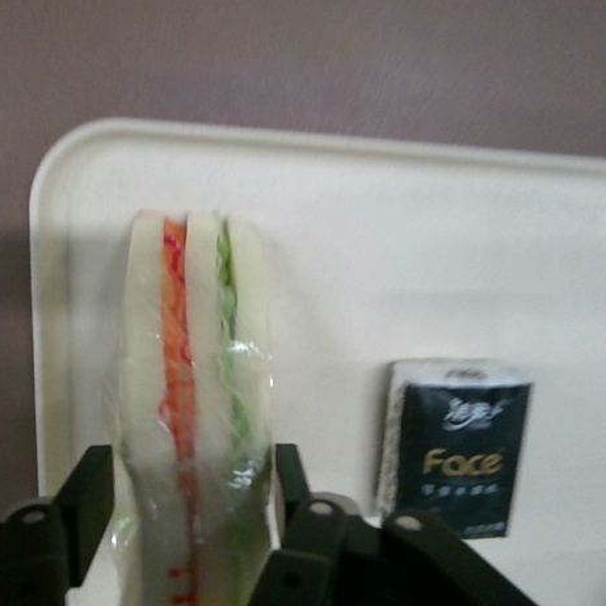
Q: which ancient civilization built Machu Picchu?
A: the Inca
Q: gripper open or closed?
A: open, fingers apart
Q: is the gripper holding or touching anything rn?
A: The gripper's fingers are on either side of a plastic-wrapped sandwich.
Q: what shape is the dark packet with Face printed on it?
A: rectangular
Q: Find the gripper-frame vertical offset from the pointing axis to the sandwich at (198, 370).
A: Up: 1.2 inches.
